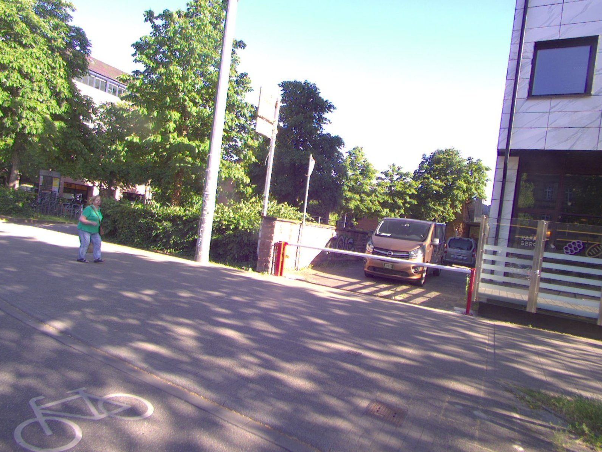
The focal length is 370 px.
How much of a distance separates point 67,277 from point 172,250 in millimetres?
5725

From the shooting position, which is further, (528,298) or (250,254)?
(250,254)

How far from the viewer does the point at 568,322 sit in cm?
729

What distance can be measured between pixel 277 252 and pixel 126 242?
642 centimetres

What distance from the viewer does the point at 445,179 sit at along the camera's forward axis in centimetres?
3468

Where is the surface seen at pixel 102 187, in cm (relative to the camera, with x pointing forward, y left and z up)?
(5240, 2775, 512)

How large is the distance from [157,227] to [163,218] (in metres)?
0.44

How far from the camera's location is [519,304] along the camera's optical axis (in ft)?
25.1

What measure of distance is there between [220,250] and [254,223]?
4.62 feet

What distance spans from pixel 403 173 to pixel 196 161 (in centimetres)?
2549

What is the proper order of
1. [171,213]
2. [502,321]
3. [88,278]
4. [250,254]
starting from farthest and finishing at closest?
[171,213] → [250,254] → [502,321] → [88,278]

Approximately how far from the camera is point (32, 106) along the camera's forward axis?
721 inches

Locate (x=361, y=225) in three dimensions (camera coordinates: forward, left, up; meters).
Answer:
(43.48, -7.08, 0.02)

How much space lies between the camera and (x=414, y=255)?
35.6 feet

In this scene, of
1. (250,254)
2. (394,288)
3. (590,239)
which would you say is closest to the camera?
(394,288)

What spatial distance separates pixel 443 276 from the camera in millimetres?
14270

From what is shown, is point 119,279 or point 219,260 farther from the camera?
point 219,260

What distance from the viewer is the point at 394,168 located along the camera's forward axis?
35.9 metres

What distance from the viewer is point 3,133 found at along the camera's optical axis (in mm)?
18161

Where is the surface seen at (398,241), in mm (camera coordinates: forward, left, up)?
(11217, -2961, -446)

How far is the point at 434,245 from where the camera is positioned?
1131 centimetres

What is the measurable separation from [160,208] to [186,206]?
1.57 meters

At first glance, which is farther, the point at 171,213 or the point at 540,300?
the point at 171,213
